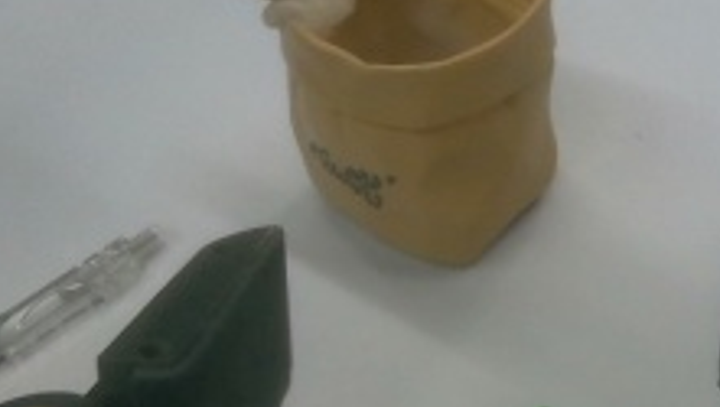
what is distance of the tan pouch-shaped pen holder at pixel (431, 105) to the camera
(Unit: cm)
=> ~17.4 cm
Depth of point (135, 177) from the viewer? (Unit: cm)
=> ~28.4 cm
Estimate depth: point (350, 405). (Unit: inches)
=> ~7.7 in
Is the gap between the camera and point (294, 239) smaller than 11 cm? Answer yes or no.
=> no
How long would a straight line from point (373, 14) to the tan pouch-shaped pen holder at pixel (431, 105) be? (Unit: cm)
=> ~6.7 cm
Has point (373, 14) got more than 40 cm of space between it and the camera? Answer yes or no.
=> no
